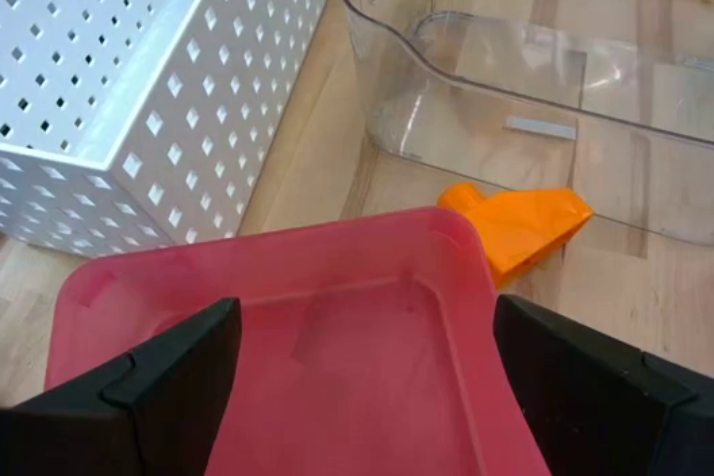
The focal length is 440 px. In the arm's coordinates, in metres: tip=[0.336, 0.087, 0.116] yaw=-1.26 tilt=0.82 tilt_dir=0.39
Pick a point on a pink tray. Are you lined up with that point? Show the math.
Pink tray: pixel (371, 395)
Spot straight below the gripper: (373, 387)
Error right in the image ≈ 0.000 m
Error up in the image ≈ -0.004 m
Image right, in the arm's axes = (cos(yaw), sin(yaw)) = (cos(-1.26), sin(-1.26)) = (0.306, -0.952)
Image up, in the arm's axes = (-sin(yaw), cos(yaw)) = (0.952, 0.306)
Move = error right × image right + error up × image up = 0.000 × (0.306, -0.952) + (-0.004) × (0.952, 0.306) = (-0.004, -0.001) m
Target = tip + move = (0.336, 0.087) + (-0.004, -0.001) = (0.332, 0.086) m
Length of the move = √((-0.004)² + (-0.001)²) = 0.004 m
Lined up (within 0.02 m)? 0.004 < 0.02, so yes
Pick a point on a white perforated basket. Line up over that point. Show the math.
White perforated basket: pixel (91, 99)
Spot straight below the gripper: (373, 387)
Error right in the image ≈ -0.194 m
Error up in the image ≈ 0.197 m
Image right, in the arm's axes = (cos(yaw), sin(yaw)) = (cos(-1.26), sin(-1.26)) = (0.306, -0.952)
Image up, in the arm's axes = (-sin(yaw), cos(yaw)) = (0.952, 0.306)
Move = error right × image right + error up × image up = -0.194 × (0.306, -0.952) + 0.197 × (0.952, 0.306) = (0.128, 0.245) m
Target = tip + move = (0.336, 0.087) + (0.128, 0.245) = (0.464, 0.332) m
Length of the move = √(0.128² + 0.245²) = 0.276 m
Lined up to begin with (within 0.02 m)? 0.276 ≥ 0.02, so no
